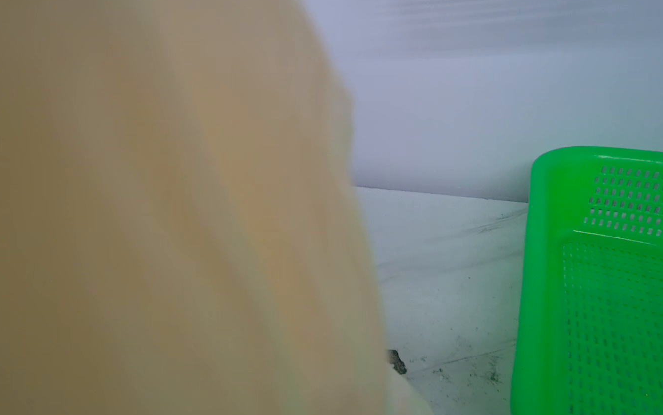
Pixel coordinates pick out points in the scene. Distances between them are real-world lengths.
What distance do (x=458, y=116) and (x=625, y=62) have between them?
0.593 ft

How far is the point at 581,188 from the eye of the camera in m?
0.40

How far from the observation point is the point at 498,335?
0.34 m

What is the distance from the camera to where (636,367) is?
29.7 centimetres

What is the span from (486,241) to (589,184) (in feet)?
0.42

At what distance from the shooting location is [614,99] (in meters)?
0.40

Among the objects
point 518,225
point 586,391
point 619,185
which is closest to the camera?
point 586,391

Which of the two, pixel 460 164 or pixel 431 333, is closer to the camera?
pixel 431 333

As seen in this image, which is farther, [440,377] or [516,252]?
[516,252]

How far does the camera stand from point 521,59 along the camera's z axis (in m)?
0.41

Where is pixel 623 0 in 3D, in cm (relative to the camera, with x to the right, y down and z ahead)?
(30.7, -20.5, 34.8)

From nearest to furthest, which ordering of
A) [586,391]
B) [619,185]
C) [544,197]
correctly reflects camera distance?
1. [586,391]
2. [544,197]
3. [619,185]

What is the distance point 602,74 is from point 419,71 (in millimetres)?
208

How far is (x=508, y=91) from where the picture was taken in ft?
1.42

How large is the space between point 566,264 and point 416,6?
33.6cm

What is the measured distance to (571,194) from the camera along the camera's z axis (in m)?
0.40

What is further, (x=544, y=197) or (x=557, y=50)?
(x=557, y=50)

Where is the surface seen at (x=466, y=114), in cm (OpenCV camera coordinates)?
(18.7, -12.2, 46.4)

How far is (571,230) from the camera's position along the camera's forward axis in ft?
1.37

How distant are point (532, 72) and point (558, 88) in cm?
3.7

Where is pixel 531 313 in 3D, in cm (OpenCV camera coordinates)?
(13.7, 6.7, 23.8)

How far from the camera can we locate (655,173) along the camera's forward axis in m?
0.37

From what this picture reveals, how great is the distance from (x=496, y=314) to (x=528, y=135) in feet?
0.78
